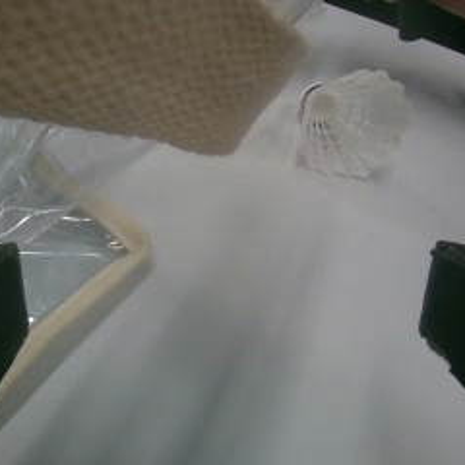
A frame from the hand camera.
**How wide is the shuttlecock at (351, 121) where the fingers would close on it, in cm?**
Close to 7.0 cm.

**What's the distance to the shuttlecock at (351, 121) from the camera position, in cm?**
Maybe 27.3 cm.

